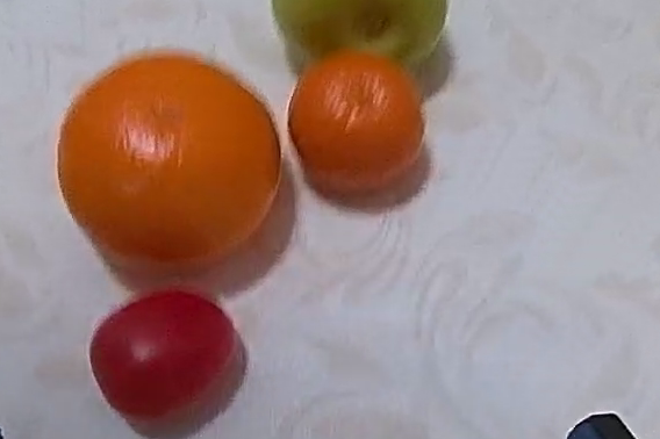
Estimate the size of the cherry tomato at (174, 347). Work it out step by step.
Physical size ≈ 3.5 cm
Edge pixels: (98, 385), (231, 319)
Size in the image = sqrt((231 - 98)^2 + (385 - 319)^2) = 148 px
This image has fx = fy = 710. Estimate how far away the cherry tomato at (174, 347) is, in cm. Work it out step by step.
Depth = focal length * physical size / size in the image = 710 * 3.5 / 148 = 16.8 cm
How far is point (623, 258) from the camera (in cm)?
18.1
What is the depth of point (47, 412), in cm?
17.3
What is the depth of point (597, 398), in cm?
16.2
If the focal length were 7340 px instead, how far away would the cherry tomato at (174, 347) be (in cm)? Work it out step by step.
Depth = focal length * physical size / size in the image = 7340 * 3.5 / 148 = 173.6 cm
